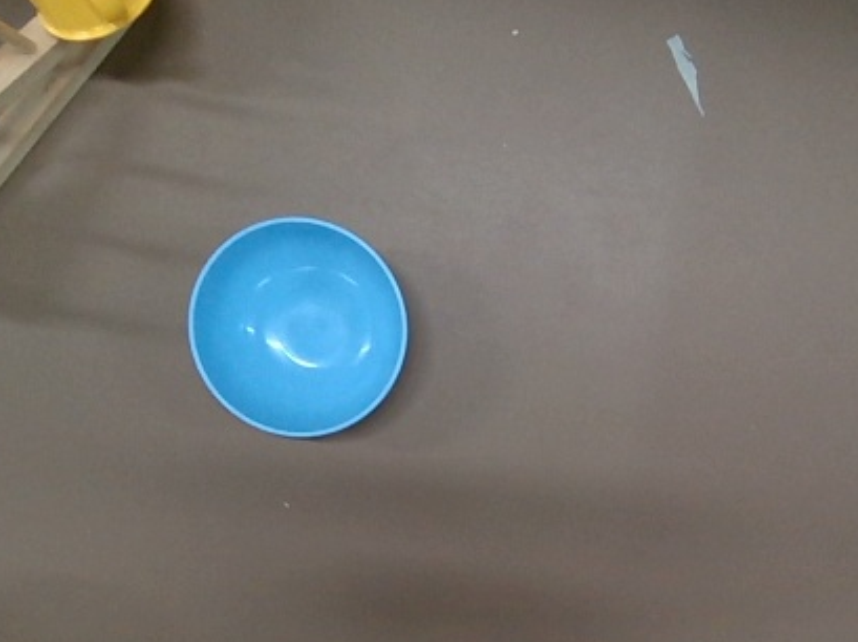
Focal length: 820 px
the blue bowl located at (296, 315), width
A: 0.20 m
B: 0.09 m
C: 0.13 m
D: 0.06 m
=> C
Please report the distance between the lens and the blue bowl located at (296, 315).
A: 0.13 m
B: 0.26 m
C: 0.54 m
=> C
